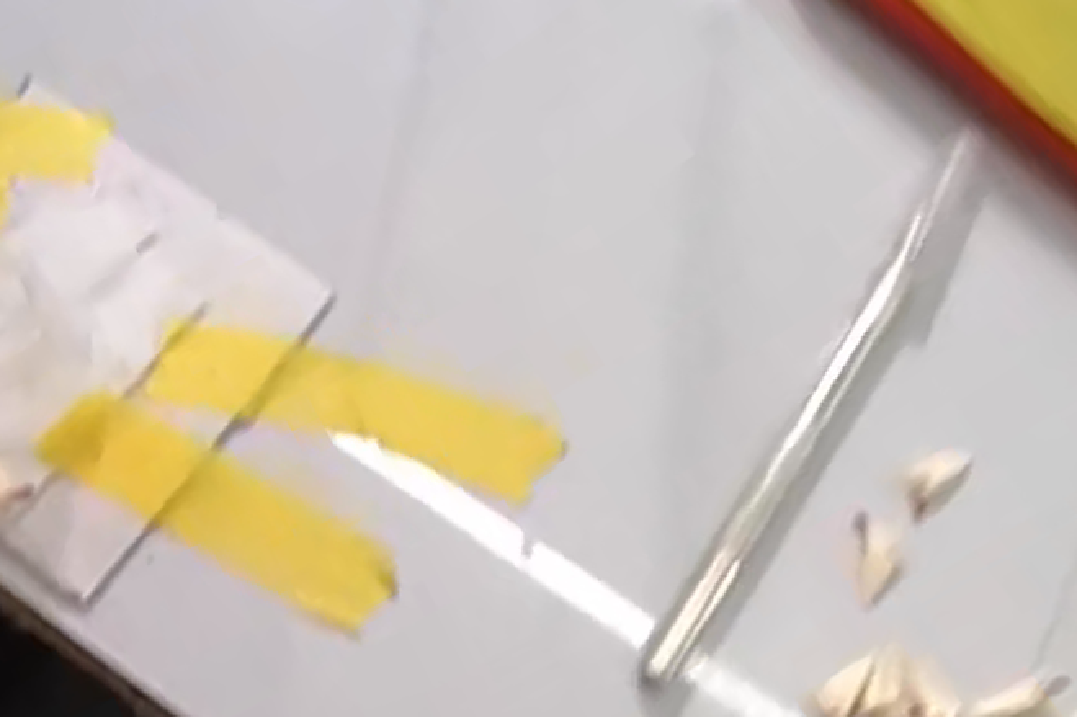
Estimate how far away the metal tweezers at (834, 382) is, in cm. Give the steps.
Opposite edges: (981, 158), (649, 699)
Actual span across the view: about 14.5 cm
Span in the image = sqrt((981 - 649)^2 + (699 - 158)^2) = 635 px
Focal length: about 1180 px
Distance = focal length * actual span / span in the image = 1180 * 14.5 / 635 = 26.9 cm
